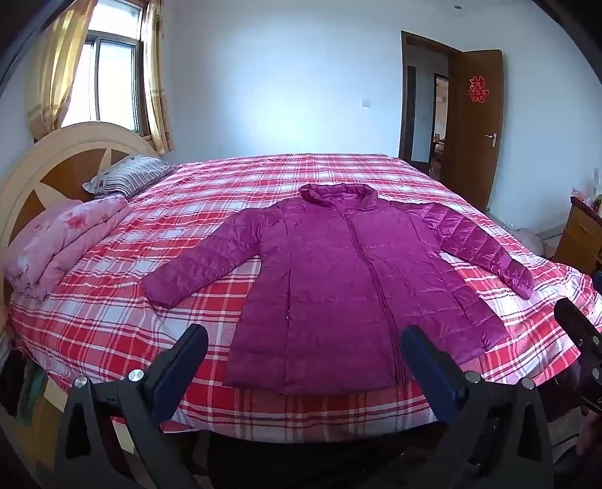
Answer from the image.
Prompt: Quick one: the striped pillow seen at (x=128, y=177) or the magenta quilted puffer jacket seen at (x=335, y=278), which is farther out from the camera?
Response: The striped pillow.

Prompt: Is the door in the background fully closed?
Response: No, it is open.

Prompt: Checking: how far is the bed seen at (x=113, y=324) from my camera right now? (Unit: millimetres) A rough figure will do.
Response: 316 millimetres.

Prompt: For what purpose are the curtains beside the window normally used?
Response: Blocking light and providing privacy

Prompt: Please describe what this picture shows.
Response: A purple puffer jacket lies spread out on a bed with a red and white plaid cover in a bedroom, with black gripper parts visible in the foreground.

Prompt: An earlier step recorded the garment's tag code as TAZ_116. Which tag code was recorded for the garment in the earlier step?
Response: TAZ_116

